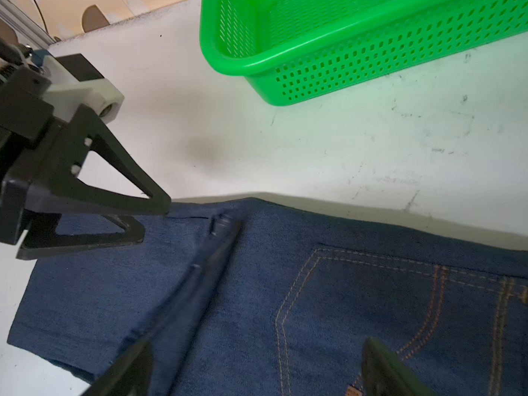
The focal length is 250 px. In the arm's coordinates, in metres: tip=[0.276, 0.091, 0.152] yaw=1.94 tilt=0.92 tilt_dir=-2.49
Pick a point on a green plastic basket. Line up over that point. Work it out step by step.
Green plastic basket: at (306, 44)
Where the gripper would land: (305, 337)
Gap right in the image ~ 0.029 m
Gap up in the image ~ 0.198 m
Image right, in the arm's axes = (cos(yaw), sin(yaw)) = (cos(1.94), sin(1.94)) = (-0.361, 0.933)
Image up, in the arm's axes = (-sin(yaw), cos(yaw)) = (-0.933, -0.361)
Move = gap right * image right + gap up * image up = 0.029 * (-0.361, 0.933) + 0.198 * (-0.933, -0.361) = (-0.195, -0.044) m
Goal = tip + move = (0.276, 0.091) + (-0.195, -0.044) = (0.081, 0.047) m
Distance to move = sqrt((-0.195)**2 + (-0.044)**2) = 0.200 m
Lined up to begin with (within 0.02 m)? 0.200 >= 0.02, so no
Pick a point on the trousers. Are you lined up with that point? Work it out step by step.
Trousers: at (490, 318)
Where the gripper would land: (305, 337)
Gap right in the image ~ 0.119 m
Gap up in the image ~ 0.012 m
Image right, in the arm's axes = (cos(yaw), sin(yaw)) = (cos(1.94), sin(1.94)) = (-0.361, 0.933)
Image up, in the arm's axes = (-sin(yaw), cos(yaw)) = (-0.933, -0.361)
Move = gap right * image right + gap up * image up = 0.119 * (-0.361, 0.933) + 0.012 * (-0.933, -0.361) = (-0.054, 0.107) m
Goal = tip + move = (0.276, 0.091) + (-0.054, 0.107) = (0.222, 0.198) m
Distance to move = sqrt((-0.054)**2 + 0.107**2) = 0.120 m
Lined up (within 0.02 m)? 0.120 >= 0.02, so no
